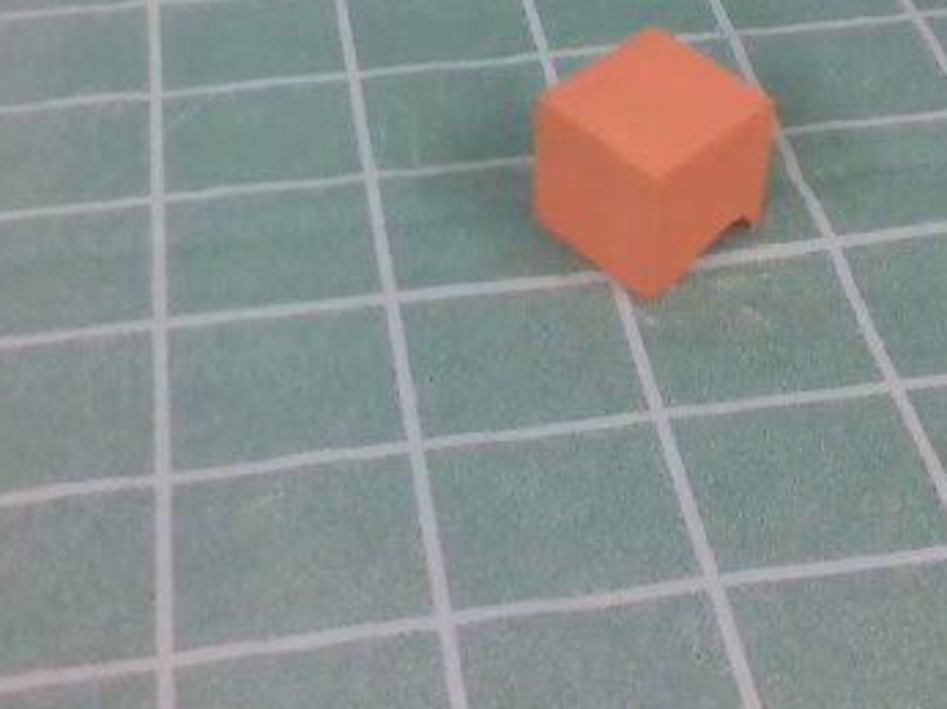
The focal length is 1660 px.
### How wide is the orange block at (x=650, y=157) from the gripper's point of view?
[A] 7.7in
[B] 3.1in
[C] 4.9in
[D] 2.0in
[D] 2.0in

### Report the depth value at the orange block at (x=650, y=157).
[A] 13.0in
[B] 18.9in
[A] 13.0in

